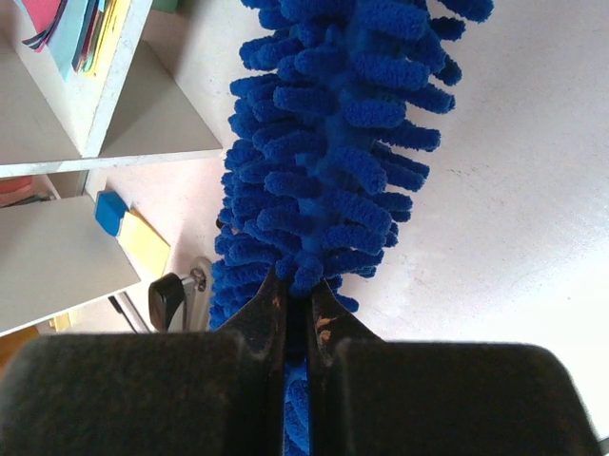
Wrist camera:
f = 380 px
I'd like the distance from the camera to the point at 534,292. ~9 inches
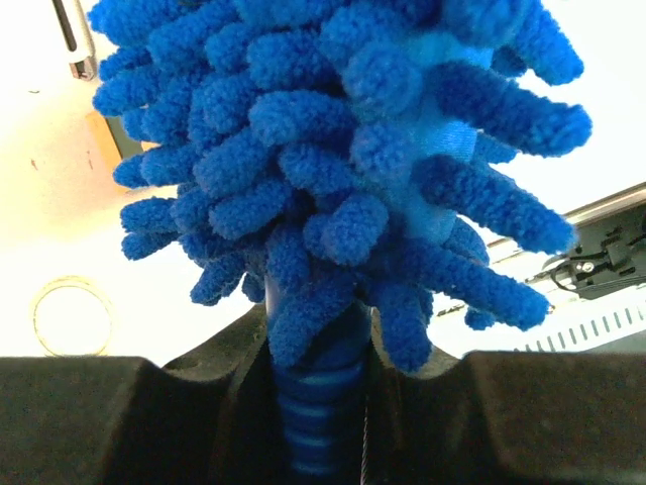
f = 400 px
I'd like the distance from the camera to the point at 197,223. ~3 inches
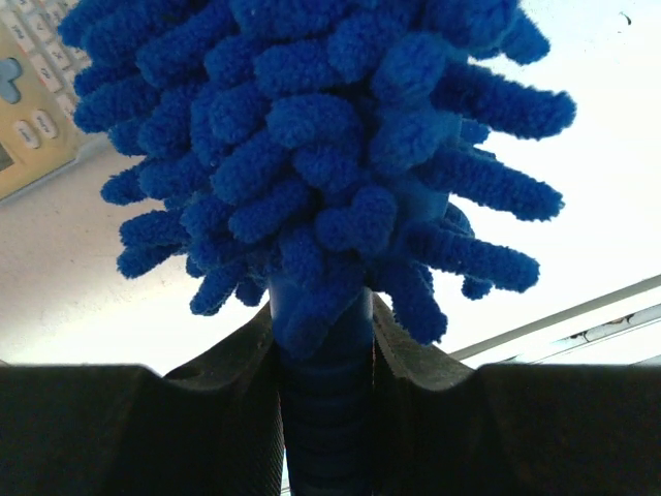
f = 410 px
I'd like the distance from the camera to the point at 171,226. ~4 inches
